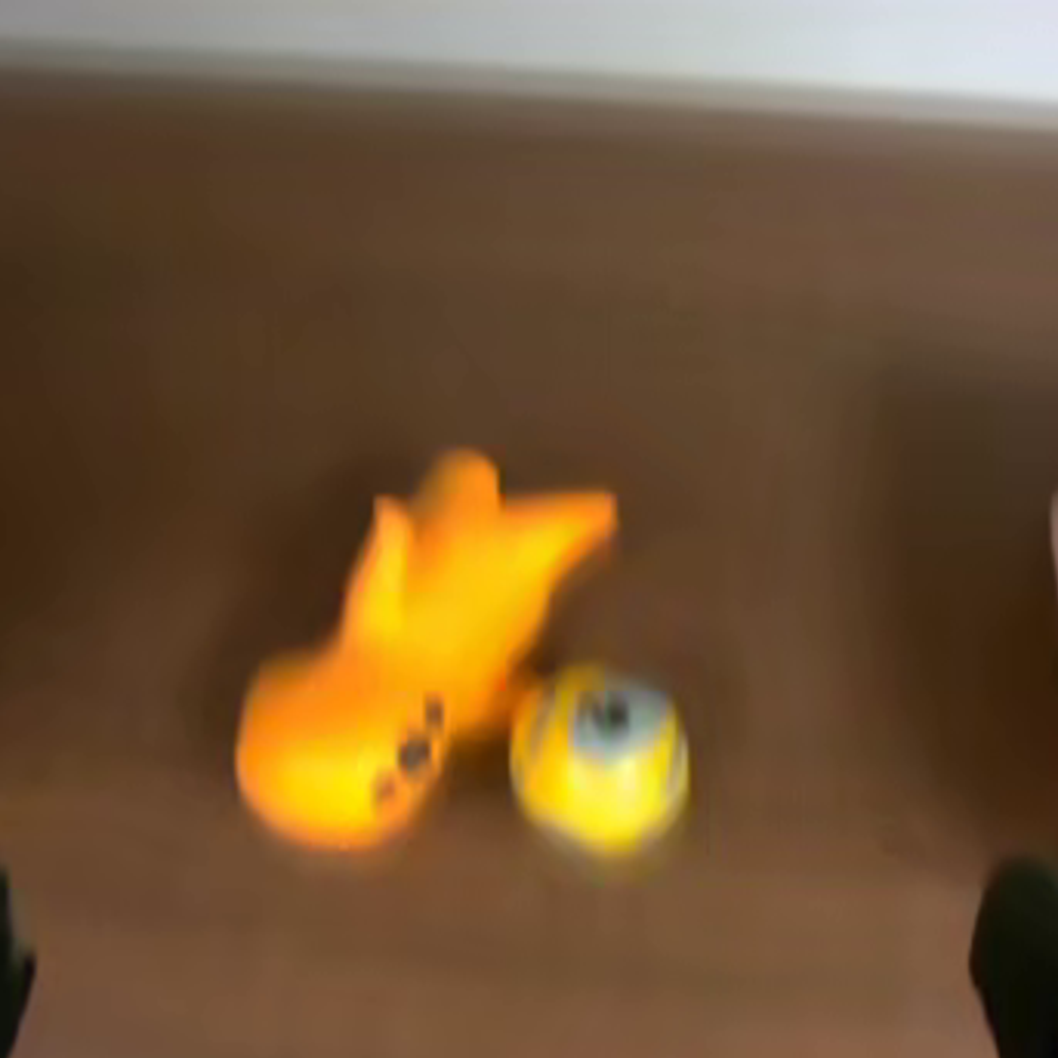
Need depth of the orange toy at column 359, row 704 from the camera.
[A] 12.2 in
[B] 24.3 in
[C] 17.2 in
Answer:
[A] 12.2 in
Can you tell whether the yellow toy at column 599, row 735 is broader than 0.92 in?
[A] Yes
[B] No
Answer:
[A] Yes
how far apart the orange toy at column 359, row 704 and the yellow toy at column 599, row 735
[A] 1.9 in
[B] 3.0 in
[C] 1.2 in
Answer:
[B] 3.0 in
